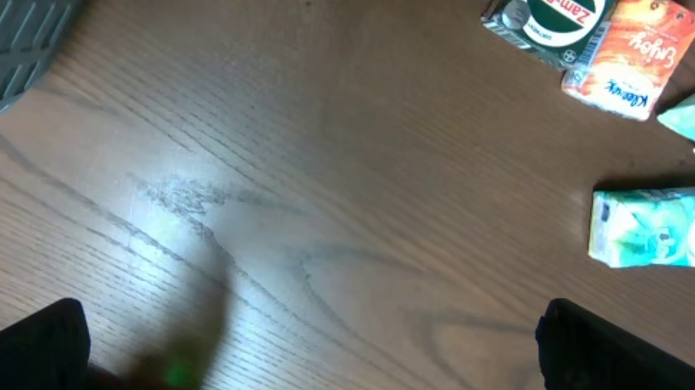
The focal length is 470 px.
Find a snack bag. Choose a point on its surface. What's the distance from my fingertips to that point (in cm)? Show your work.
Where the fingertips would meet: at (304, 327), depth ≈ 9.5 cm
Snack bag: at (616, 81), depth ≈ 29.4 cm
Ahead = object depth - fingertip depth = 29.4 - 9.5 = 19.9 cm
Right of the fingertips ≈ 19.7 cm
Down from the fingertips ≈ -8.6 cm
Straight-line distance = sqrt(ahead^2 + right^2 + down^2) = sqrt(19.9^2 + 19.7^2 + (-8.6)^2) = 29.3 cm
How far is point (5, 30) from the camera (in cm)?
21.8
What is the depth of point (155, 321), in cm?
35.3
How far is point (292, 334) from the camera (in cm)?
35.9
